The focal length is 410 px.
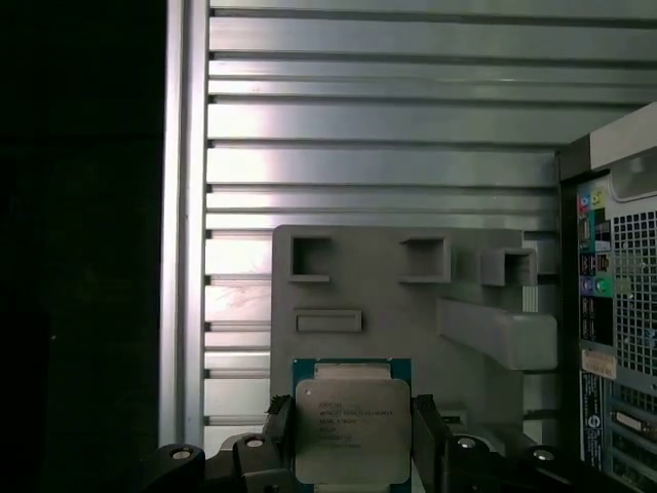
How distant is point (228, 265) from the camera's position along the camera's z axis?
0.350 m

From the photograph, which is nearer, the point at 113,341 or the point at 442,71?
the point at 442,71

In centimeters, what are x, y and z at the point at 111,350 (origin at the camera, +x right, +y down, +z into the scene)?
(-61.0, 27.9, 114.1)

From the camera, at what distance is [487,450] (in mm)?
110

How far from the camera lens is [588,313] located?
1.088ft

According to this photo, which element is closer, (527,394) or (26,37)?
(527,394)

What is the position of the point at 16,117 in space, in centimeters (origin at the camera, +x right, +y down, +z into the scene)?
(-89.3, -38.7, 115.8)

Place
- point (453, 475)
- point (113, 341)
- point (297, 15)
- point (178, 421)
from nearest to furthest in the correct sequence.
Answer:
point (453, 475) → point (178, 421) → point (297, 15) → point (113, 341)

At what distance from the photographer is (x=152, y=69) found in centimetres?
117.2

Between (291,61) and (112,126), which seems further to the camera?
(112,126)

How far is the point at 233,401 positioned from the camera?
0.344 meters

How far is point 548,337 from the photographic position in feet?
0.690

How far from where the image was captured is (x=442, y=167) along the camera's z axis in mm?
361

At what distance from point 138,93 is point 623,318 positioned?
126.4 centimetres

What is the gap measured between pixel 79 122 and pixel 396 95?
1.136 meters

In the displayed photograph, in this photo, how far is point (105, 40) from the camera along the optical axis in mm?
1170

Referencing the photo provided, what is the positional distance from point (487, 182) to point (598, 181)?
85 mm

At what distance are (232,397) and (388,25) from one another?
0.356m

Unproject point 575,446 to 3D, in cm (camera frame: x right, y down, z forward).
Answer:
(21.1, 16.6, 34.3)

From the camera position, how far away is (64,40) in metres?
1.170

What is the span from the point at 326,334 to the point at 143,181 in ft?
3.307

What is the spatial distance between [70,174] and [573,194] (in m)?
1.259

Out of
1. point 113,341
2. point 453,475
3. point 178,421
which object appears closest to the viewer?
point 453,475
